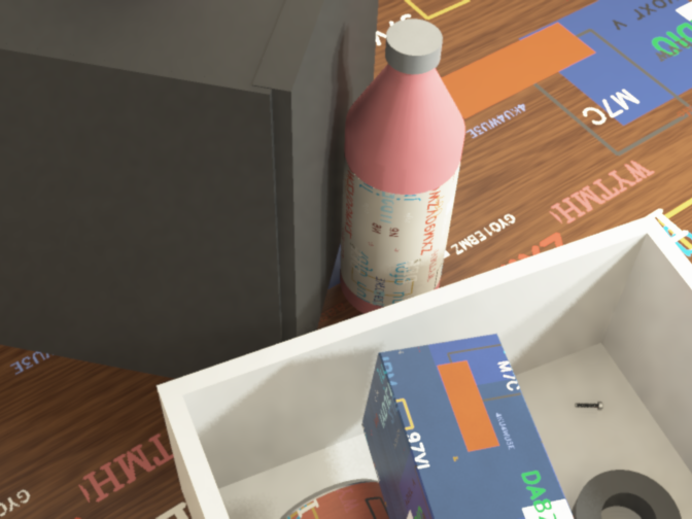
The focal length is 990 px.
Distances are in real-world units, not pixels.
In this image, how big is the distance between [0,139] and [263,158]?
5.29 inches

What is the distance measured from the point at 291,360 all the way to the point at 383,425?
6.0 centimetres

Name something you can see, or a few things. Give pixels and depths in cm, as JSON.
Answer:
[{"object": "bottle", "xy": [400, 174], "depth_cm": 55.8}]

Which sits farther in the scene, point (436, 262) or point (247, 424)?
point (436, 262)

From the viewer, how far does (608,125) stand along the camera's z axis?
31.32 inches

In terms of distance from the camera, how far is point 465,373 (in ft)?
1.572

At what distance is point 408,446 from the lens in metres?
0.452

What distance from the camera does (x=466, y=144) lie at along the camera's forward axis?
777 mm

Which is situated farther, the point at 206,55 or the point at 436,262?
the point at 436,262

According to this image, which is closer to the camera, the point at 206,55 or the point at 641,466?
the point at 206,55

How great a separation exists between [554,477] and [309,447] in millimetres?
191

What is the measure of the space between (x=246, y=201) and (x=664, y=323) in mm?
265

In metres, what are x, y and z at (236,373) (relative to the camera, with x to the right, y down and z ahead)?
(-0.056, 0.058, 0.504)

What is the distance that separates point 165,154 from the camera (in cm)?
47.1

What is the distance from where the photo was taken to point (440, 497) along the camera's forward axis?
1.431 ft

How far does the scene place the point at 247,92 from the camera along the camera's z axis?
1.403 feet

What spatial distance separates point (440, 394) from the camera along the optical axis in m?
0.470

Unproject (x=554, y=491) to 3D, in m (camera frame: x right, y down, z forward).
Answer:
(0.094, 0.105, 0.444)
